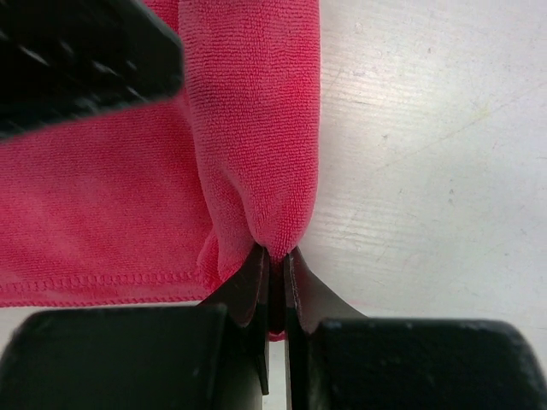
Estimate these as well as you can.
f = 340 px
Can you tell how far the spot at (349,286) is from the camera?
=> 18.1 cm
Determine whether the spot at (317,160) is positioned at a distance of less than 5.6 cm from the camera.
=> no
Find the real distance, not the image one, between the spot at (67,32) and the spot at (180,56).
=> 2.0 cm
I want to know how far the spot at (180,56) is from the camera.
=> 6.7 cm
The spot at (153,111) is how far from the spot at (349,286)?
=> 13.1 cm
